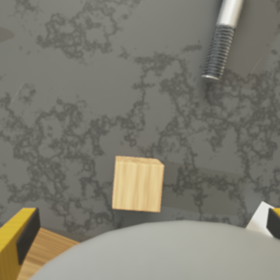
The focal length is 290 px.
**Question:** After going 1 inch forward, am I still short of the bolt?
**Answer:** Yes

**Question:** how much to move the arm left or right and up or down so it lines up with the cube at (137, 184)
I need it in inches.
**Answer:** 0.2 inches left and 0.0 inches up to line up with the cube at (137, 184).

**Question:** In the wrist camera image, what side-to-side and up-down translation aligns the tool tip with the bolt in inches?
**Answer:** Adjust 1.8 inches right and 3.5 inches up.

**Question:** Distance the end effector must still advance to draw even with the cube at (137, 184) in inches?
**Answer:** 1.3 inches.

